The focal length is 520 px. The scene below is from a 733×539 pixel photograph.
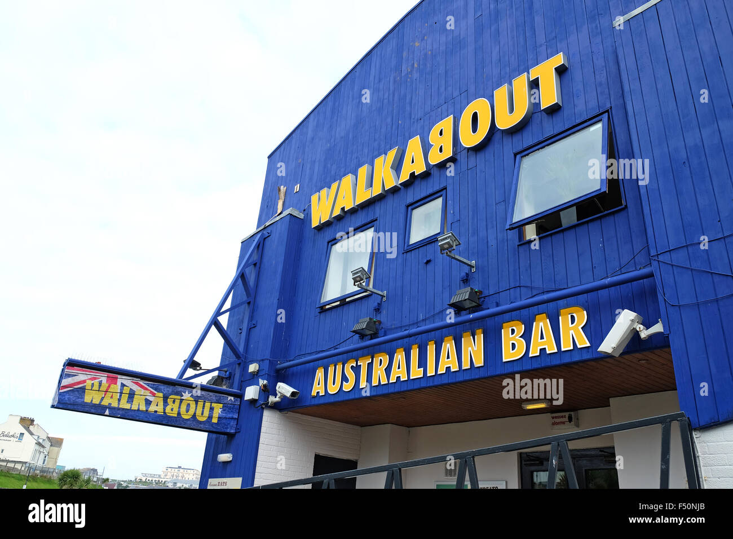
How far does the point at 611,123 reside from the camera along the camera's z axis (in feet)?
21.5

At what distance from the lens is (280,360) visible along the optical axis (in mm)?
10500

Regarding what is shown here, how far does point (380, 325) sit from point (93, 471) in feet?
193

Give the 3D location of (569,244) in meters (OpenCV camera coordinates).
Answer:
(2.50, -0.31, 6.43)

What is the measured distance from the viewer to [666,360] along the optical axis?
5559 mm

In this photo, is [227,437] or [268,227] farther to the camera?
[268,227]

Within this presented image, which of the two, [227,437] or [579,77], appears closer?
[579,77]

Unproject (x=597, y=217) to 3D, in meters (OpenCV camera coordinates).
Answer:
(2.76, -0.62, 6.22)

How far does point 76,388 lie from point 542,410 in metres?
7.49

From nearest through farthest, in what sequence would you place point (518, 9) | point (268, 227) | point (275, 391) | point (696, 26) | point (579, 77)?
point (696, 26)
point (579, 77)
point (518, 9)
point (275, 391)
point (268, 227)

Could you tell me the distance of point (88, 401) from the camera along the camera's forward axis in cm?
853

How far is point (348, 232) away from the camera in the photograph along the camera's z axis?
10.5m

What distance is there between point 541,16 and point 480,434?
7.00 m

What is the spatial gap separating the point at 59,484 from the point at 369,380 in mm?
49098

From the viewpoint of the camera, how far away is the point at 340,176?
1143cm

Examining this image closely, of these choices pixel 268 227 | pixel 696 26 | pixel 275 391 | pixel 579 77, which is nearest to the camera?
pixel 696 26

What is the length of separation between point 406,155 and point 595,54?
3561 mm

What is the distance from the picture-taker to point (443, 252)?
7219mm

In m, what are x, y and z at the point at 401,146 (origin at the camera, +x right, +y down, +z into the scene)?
(0.67, -2.35, 10.01)

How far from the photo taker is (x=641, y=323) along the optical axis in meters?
5.37

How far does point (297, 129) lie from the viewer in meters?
14.2

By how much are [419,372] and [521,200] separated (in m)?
2.84

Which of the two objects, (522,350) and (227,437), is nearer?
(522,350)
